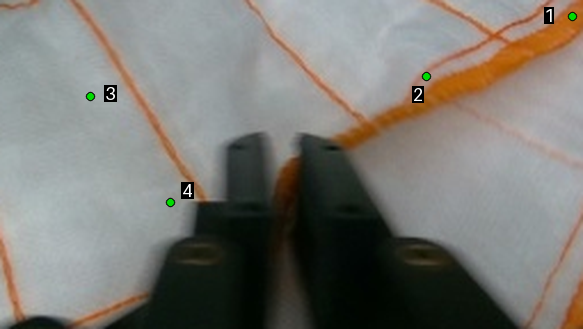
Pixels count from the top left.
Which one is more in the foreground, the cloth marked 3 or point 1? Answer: the cloth marked 3
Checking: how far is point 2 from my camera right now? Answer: approx. 14.3 cm
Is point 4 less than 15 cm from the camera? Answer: yes
